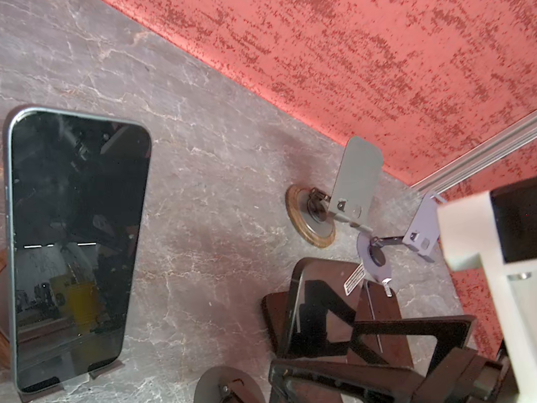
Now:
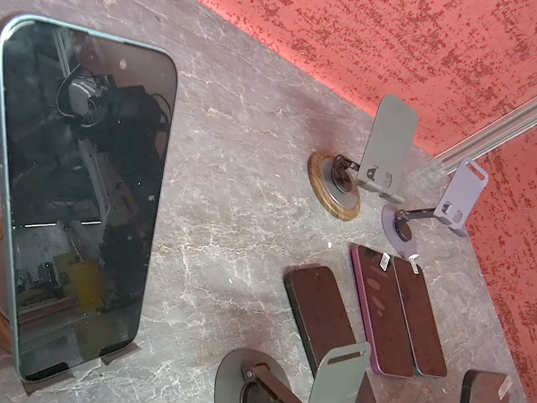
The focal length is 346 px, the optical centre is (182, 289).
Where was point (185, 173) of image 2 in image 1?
[169, 206]
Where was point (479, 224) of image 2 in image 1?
hidden
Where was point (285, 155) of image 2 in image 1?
[264, 188]
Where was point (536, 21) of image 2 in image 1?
[491, 69]
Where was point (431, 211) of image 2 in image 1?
[401, 239]
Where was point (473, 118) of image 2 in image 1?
[444, 151]
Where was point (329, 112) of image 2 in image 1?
[307, 148]
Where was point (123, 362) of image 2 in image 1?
[109, 378]
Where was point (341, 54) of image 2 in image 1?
[317, 96]
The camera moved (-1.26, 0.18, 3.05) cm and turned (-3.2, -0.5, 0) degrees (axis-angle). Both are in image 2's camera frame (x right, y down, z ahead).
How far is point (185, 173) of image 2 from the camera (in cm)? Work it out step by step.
Match in image 1: (169, 206)
Lens distortion: small, but non-square pixels can throw off triangulation
Depth by eye ≈ 32.0 cm
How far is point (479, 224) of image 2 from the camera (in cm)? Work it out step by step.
Match in image 1: hidden, so can't triangulate
Depth by eye ≈ 70.8 cm
